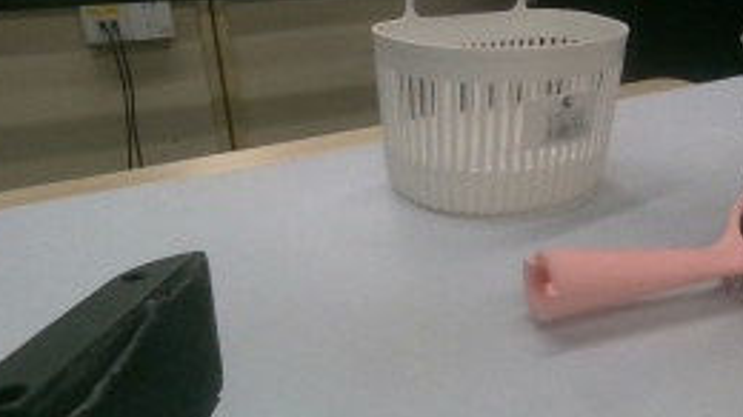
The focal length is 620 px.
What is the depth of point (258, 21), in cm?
143.7
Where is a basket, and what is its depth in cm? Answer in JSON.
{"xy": [495, 81], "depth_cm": 32.4}
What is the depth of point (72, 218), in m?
0.36
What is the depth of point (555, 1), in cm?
141.5
